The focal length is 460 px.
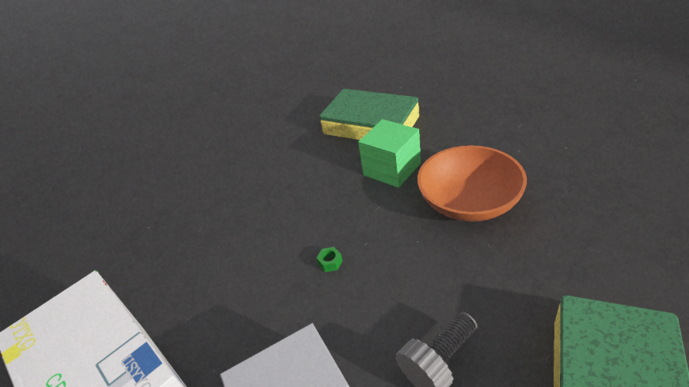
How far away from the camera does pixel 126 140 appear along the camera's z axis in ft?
2.088

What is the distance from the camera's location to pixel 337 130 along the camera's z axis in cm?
55.6

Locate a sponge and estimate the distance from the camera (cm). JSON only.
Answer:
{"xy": [366, 112], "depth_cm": 54.4}

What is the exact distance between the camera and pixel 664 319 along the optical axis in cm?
29.5

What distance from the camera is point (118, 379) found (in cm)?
26.9

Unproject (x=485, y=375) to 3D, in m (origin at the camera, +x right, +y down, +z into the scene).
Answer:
(0.098, 0.127, 0.319)

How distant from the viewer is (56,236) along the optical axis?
0.503 meters

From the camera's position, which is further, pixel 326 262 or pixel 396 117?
pixel 396 117

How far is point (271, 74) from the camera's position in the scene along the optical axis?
0.719 m

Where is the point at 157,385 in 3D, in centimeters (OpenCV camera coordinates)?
(-10.7, 11.0, 26.3)

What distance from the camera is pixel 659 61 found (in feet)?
1.904

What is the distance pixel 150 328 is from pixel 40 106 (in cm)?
56.5

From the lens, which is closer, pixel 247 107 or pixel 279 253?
pixel 279 253

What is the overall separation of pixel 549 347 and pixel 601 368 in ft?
0.166

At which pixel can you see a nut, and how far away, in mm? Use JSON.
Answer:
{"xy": [327, 255], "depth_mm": 418}

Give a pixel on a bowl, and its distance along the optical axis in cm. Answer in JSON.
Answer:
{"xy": [471, 183], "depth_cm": 46.1}

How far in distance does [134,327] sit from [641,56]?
2.158 ft

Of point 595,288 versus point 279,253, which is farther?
point 279,253

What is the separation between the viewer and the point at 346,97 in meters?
0.576

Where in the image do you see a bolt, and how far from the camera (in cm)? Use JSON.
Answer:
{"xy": [429, 360], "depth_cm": 29.6}

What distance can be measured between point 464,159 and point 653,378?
25.2cm
